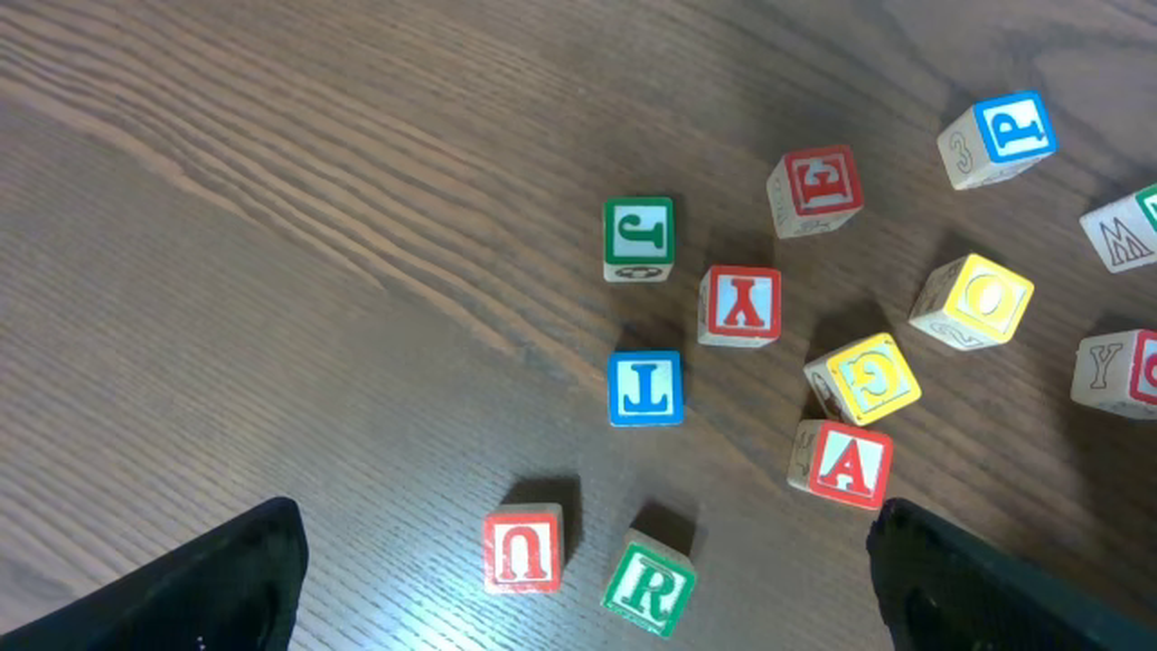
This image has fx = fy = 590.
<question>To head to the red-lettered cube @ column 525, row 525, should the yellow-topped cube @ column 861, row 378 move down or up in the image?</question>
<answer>down</answer>
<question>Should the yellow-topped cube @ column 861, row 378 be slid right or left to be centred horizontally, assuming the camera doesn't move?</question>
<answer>left</answer>
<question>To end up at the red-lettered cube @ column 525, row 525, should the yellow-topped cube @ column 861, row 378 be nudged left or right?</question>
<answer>left</answer>
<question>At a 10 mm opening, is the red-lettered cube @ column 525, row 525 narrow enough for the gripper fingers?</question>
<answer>no</answer>
